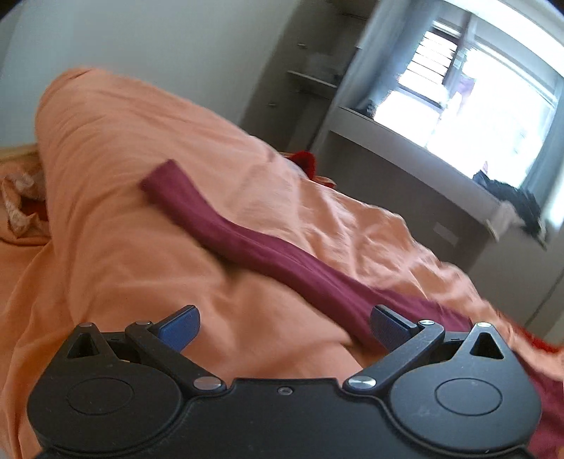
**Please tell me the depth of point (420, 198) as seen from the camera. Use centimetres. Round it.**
approx. 203 cm

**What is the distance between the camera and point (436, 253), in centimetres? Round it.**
approx. 207 cm

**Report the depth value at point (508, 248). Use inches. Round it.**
approx. 52 in

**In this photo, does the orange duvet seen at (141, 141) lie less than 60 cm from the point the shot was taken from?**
yes

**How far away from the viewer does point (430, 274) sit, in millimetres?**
approx. 519 mm

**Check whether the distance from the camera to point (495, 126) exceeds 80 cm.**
yes

